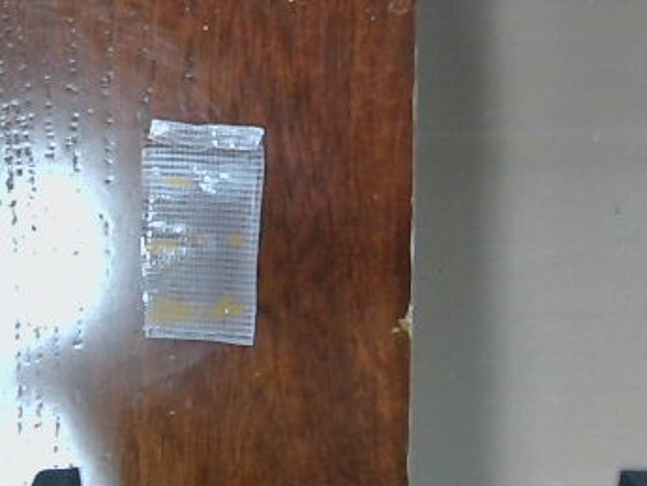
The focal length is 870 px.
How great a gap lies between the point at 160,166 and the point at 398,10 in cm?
7.5

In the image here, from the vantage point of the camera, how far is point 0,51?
0.736ft

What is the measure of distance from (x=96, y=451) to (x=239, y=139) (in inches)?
3.79

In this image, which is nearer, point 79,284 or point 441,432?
point 79,284

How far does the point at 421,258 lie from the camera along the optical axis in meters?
0.453

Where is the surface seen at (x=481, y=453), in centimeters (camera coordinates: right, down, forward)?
(8.3, 11.1, 47.1)

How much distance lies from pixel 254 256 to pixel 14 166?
6.9 cm

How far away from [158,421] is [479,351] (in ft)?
0.832

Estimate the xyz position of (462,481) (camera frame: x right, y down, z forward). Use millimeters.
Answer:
(73, 126, 473)

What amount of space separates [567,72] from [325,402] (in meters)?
0.265

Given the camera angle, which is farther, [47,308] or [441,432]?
[441,432]

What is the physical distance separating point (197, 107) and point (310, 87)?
0.100ft

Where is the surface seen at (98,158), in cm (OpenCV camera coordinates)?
(-6.0, -2.3, 23.0)

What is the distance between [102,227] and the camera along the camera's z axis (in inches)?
9.16

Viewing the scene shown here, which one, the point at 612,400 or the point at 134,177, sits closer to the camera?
the point at 134,177

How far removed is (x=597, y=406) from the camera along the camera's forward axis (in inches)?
18.50

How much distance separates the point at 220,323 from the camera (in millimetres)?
238

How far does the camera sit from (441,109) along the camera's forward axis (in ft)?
1.448

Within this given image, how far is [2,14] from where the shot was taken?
0.223 metres

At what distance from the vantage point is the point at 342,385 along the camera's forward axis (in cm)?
24.2

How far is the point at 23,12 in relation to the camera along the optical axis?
0.223m
